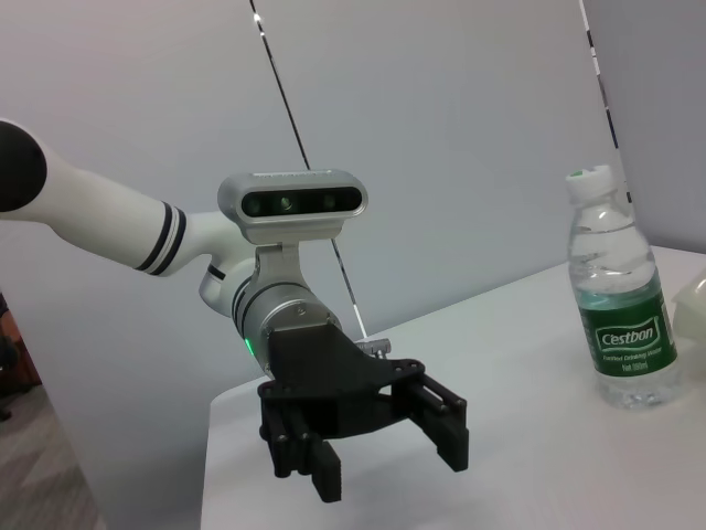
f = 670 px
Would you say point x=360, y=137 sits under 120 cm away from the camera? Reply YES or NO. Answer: YES
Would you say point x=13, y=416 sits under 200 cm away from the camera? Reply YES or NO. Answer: NO
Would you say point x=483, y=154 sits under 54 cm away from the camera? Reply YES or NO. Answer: NO
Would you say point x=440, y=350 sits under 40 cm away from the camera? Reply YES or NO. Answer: NO
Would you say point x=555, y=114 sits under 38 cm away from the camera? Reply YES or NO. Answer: NO
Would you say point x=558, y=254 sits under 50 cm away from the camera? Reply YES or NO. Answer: NO
